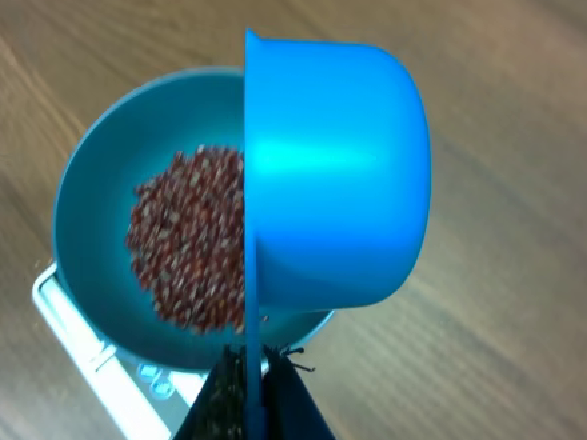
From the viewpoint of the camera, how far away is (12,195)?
33.0 cm

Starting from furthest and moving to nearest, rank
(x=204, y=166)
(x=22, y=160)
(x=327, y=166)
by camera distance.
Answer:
(x=22, y=160) → (x=204, y=166) → (x=327, y=166)

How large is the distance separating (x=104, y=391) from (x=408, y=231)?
0.879 feet

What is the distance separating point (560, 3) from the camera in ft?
1.26

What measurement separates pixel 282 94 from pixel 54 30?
378mm

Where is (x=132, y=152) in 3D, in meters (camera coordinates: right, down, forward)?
(-0.104, -0.043, 0.272)

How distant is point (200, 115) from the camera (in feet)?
0.90

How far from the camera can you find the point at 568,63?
0.38 metres

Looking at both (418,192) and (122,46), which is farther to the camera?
(122,46)

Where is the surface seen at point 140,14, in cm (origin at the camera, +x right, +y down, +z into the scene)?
(-13.7, -18.5, 37.7)

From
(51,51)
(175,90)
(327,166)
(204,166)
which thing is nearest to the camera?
(327,166)

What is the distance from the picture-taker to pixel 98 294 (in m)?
0.24

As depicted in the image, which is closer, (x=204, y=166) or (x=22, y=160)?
(x=204, y=166)

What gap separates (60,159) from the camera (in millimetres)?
339

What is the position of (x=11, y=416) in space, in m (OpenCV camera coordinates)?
(-0.198, 0.138, 0.290)

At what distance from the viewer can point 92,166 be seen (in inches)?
9.70

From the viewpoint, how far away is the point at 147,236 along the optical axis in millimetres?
276

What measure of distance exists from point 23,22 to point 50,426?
341 mm

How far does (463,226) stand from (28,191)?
0.34 meters

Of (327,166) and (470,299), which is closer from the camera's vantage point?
(327,166)

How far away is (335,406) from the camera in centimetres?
30.0

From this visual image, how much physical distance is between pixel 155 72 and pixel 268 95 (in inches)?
12.24

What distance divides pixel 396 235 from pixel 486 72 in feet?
1.10
